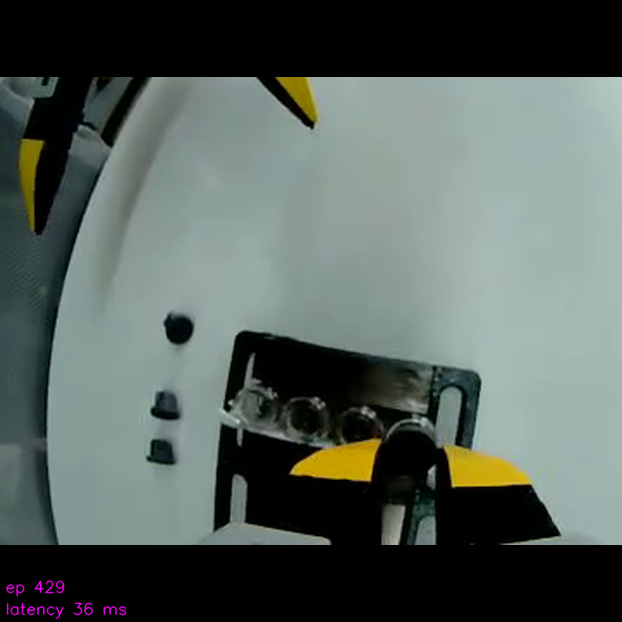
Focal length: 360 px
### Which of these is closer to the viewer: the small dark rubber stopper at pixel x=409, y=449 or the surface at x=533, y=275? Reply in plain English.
Comparing the small dark rubber stopper at pixel x=409, y=449 and the surface at x=533, y=275, the smaller distance from the camera belongs to the small dark rubber stopper at pixel x=409, y=449.

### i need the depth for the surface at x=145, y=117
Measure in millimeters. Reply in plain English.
The depth of the surface at x=145, y=117 is 270 mm.

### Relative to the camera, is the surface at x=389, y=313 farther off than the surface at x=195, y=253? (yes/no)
no

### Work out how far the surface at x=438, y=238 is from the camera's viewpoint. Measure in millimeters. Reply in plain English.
The distance between the camera and the surface at x=438, y=238 comes out to 194 mm.

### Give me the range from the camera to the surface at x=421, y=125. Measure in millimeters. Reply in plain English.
Relative to the camera, the surface at x=421, y=125 sits at a depth of 209 mm.

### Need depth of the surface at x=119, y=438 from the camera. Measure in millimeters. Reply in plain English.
The estimated depth of the surface at x=119, y=438 from the camera is 222 mm.

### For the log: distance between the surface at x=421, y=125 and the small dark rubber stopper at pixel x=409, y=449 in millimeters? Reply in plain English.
The actual distance between the surface at x=421, y=125 and the small dark rubber stopper at pixel x=409, y=449 is close to 196 mm.

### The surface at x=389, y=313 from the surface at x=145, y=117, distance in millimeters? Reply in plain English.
The 3D distance between the surface at x=389, y=313 and the surface at x=145, y=117 comes to 270 mm.

